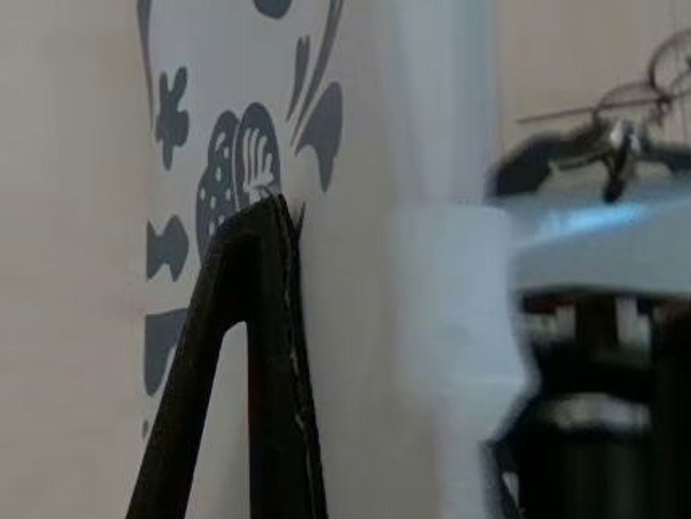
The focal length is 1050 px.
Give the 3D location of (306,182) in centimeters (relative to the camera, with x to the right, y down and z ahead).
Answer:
(-0.4, -0.8, 11.0)

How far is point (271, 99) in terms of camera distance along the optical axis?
128mm

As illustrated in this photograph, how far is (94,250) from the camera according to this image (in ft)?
0.770

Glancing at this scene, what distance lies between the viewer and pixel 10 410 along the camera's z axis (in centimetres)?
21.9

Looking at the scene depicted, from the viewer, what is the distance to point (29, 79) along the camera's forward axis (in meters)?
0.243

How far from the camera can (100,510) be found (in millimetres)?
217

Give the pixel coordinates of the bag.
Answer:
[408,432]

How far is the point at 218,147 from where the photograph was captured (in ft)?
0.501

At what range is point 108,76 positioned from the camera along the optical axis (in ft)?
0.819

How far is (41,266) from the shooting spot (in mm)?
231

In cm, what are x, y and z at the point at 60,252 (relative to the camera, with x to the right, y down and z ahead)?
(-6.5, -0.2, 23.3)

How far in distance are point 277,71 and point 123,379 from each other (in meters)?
0.120
